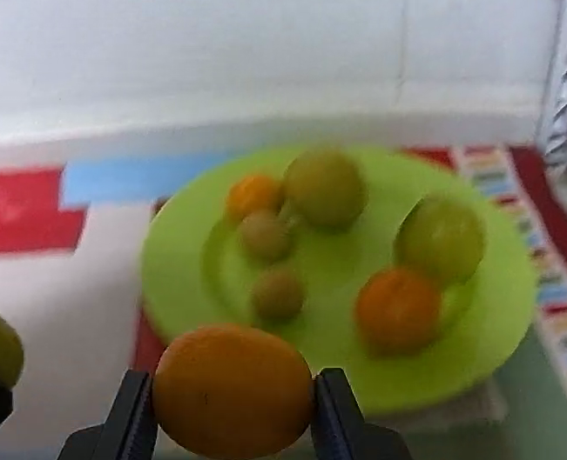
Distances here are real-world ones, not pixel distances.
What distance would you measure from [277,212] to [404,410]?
0.149m

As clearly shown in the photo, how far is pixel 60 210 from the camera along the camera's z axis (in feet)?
1.155

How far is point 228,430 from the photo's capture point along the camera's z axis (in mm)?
105

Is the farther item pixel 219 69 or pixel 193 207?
pixel 219 69

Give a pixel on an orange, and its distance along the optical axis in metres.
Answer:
(232, 390), 0.105 metres

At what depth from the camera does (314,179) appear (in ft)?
1.014

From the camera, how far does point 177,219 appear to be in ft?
1.052

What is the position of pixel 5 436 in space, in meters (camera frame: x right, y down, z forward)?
(-0.129, 0.098, 0.214)

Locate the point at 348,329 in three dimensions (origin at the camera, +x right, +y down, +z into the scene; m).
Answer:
(0.033, 0.050, 0.268)

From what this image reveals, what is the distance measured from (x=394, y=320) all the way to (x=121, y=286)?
0.511 feet

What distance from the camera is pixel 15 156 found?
0.363 m

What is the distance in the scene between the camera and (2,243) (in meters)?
0.328

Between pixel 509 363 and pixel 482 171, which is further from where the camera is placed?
pixel 482 171

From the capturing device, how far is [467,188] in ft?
1.131

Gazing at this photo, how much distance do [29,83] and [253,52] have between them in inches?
6.51

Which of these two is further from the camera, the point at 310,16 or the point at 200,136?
the point at 200,136

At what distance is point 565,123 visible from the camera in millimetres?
376

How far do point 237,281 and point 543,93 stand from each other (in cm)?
30.2
